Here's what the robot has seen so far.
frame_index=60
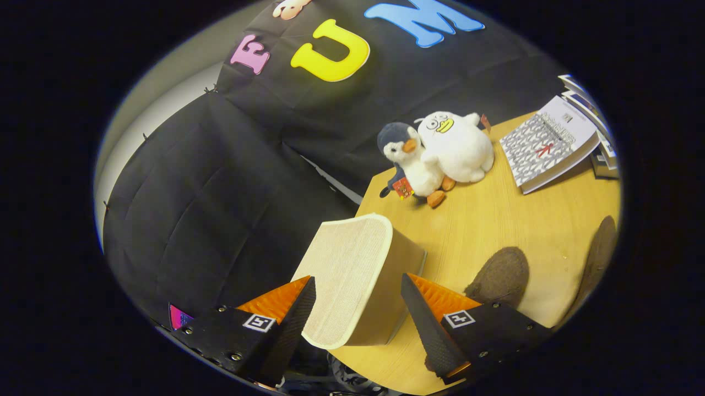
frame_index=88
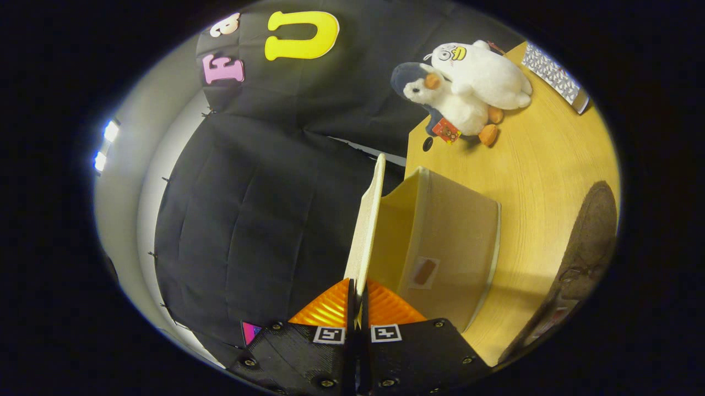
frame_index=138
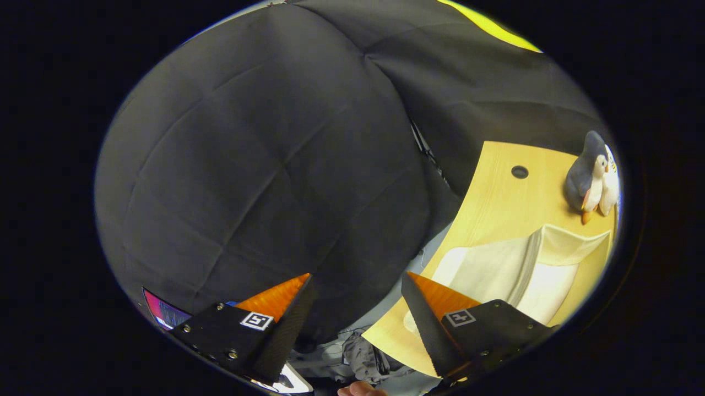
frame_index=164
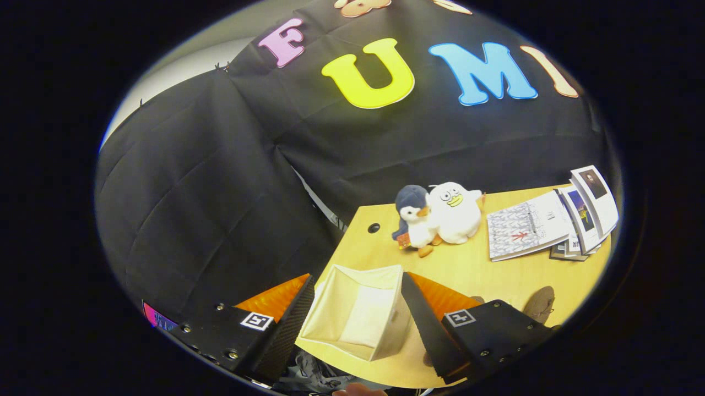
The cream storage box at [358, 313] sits 0.456m from the camera.
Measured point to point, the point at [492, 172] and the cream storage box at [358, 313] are 0.768m apart.
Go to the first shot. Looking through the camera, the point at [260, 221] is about 0.840m away.
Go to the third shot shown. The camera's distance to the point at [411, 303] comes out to 0.112m.
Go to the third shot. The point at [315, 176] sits 0.544m from the camera.
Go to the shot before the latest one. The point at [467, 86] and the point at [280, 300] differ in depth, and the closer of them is the point at [280, 300].
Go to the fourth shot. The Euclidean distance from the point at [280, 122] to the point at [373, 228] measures 0.781m.
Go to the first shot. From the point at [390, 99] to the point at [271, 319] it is 0.745m.
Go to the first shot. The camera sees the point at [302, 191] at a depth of 0.995m.
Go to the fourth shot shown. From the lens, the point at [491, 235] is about 0.411m away.
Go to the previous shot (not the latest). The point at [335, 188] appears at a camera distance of 0.594m.
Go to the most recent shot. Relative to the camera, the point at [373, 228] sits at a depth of 0.762m.
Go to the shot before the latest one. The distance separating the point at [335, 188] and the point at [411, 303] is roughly 0.518m.
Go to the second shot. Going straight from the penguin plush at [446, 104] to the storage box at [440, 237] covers 0.270m.
